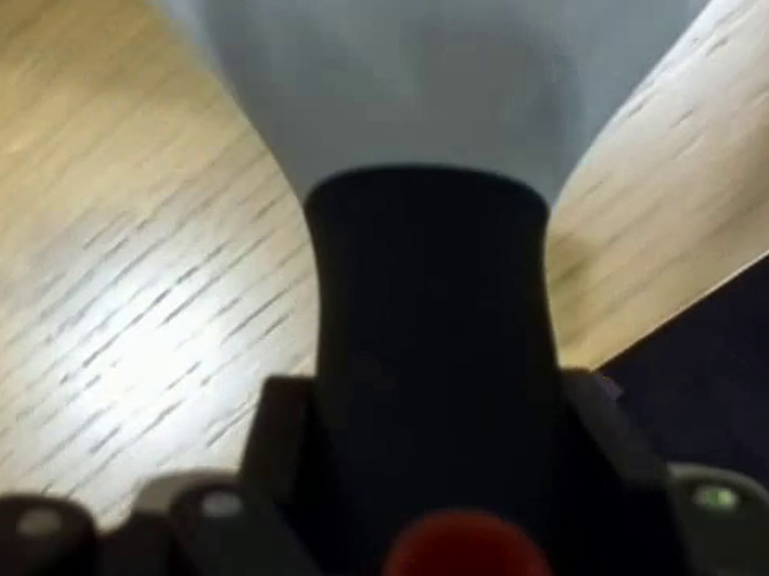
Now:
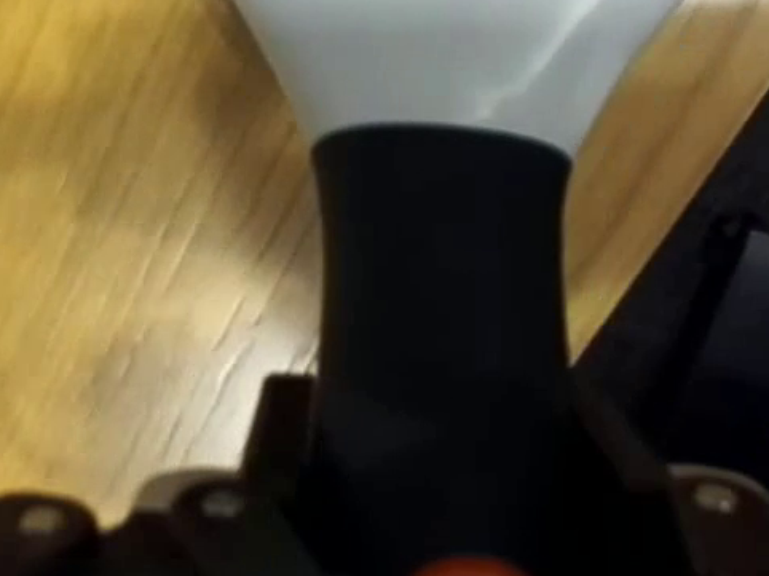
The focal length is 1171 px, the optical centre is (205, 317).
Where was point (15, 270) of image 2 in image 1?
[38, 279]
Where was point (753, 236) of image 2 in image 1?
hidden
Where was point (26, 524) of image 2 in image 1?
on the gripper
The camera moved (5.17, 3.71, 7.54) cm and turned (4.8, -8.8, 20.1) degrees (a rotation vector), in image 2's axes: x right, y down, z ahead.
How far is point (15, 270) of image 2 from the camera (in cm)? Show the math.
Same point in image 1: (38, 279)
Lens distortion: small
With the camera's turn undone = (38, 279) rotated by (-4.8, 8.8, -20.1) degrees = (229, 403)
Disparity in x = 229 - 15 = 214 px
Pixels from centre = 229 - 205 = 24 px
Depth = (focal length * move right - pixels from centre * move ahead) / disparity = (1171 * 5.17 - 24 * 7.54) / 214 = (6054.07 - 180.96) / 214 = 5873.11 / 214 = 27.4 cm
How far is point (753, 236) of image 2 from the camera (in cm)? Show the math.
Same point in image 1: hidden, so can't triangulate
Depth: about 94.5 cm
